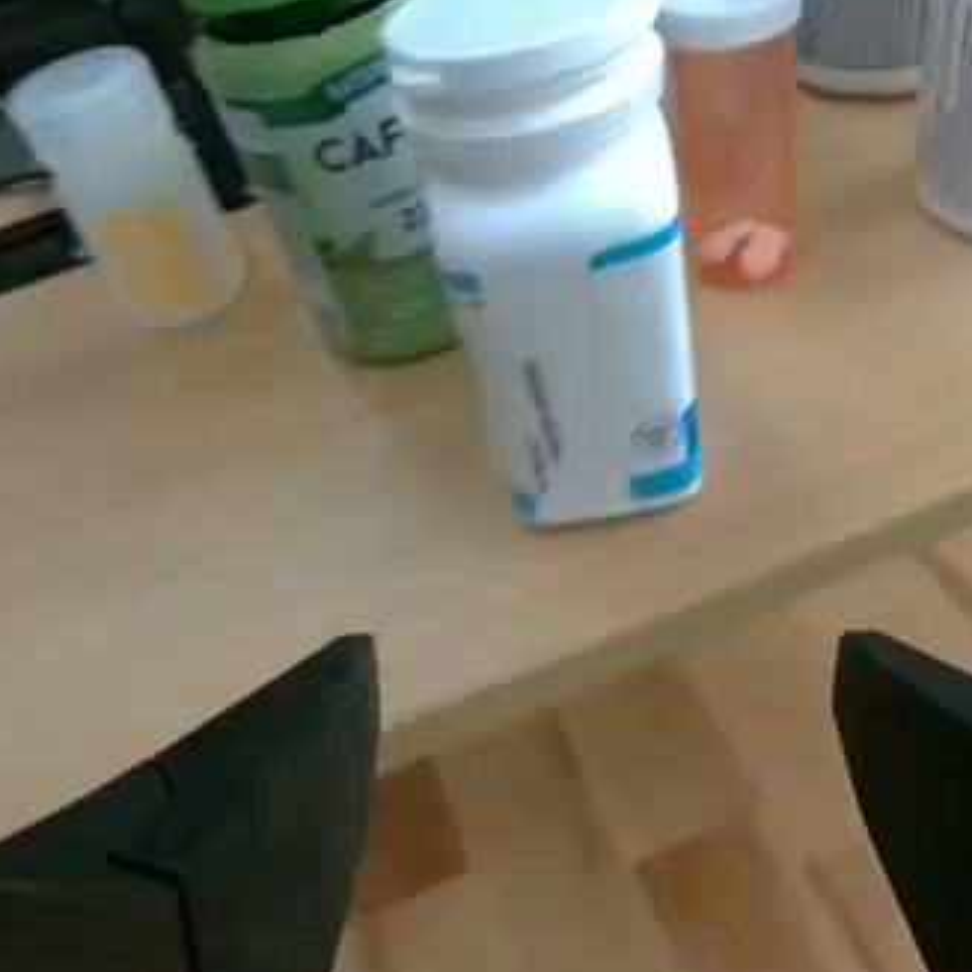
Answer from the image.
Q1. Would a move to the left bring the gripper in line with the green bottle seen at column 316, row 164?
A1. Yes.

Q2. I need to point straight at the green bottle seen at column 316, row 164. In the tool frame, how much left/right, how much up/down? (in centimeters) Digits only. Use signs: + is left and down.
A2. (5.2, -5.2)

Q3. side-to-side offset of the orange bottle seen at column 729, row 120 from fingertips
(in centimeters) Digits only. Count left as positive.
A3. -2.8

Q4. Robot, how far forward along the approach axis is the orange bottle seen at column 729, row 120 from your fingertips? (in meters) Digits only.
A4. 0.106

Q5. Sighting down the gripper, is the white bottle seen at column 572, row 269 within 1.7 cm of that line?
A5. No.

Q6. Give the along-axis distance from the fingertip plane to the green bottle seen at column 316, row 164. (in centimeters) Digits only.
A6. 9.9

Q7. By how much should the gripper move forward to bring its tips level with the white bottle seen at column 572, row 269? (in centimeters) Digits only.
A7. 4.6

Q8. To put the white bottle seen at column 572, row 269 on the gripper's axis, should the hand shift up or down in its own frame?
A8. up

